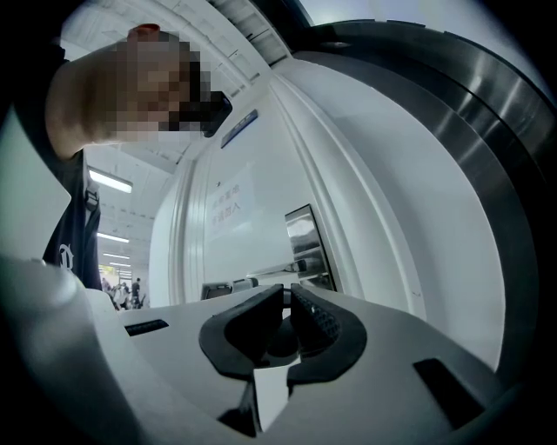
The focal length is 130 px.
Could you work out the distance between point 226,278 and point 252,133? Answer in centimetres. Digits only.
61.3
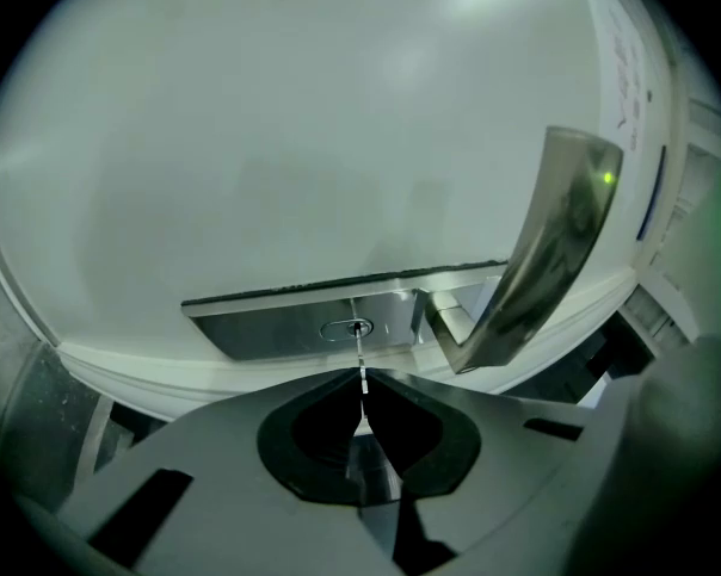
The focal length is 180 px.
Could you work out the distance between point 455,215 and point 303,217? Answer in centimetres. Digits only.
8.6
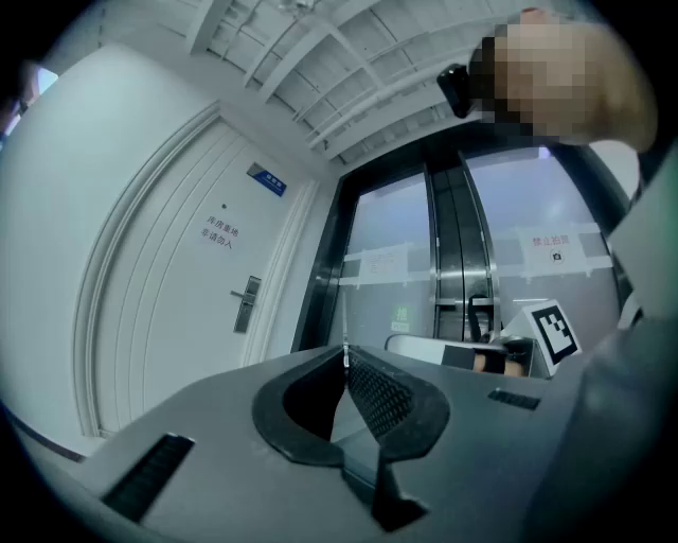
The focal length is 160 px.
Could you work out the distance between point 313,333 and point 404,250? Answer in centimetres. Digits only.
78.3
